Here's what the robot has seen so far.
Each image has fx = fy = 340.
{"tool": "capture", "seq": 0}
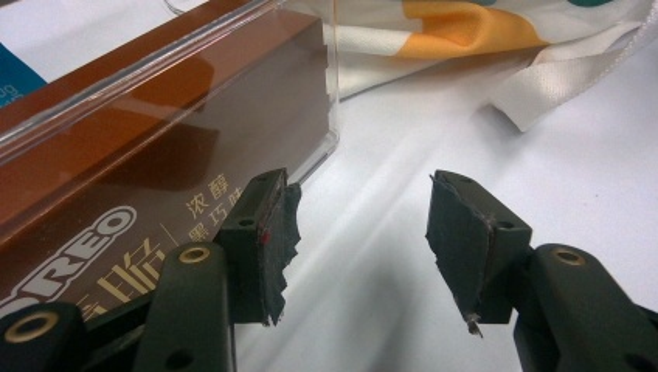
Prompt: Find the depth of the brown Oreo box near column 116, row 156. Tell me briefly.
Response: Maybe 7.9 cm.

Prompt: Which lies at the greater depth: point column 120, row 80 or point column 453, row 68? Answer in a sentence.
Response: Point column 453, row 68 sits farther back.

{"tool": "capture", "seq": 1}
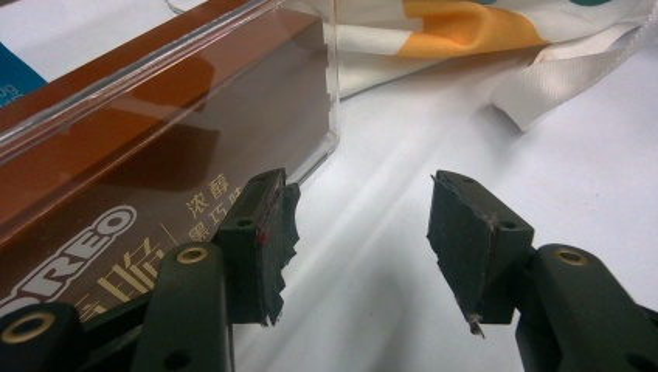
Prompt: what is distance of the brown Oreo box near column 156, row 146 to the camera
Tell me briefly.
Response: Looks like 8.5 cm.

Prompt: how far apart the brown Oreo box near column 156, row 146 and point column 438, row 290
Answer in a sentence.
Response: The distance is about 10.0 cm.

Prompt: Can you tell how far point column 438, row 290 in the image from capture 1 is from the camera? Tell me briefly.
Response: 11.7 cm, roughly.

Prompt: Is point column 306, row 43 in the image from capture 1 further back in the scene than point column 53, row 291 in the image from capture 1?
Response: yes

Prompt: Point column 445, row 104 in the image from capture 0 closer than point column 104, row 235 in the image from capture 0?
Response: no

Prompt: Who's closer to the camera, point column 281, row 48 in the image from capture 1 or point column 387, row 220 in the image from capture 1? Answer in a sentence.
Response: It looks like point column 281, row 48 in the image from capture 1 is nearer.

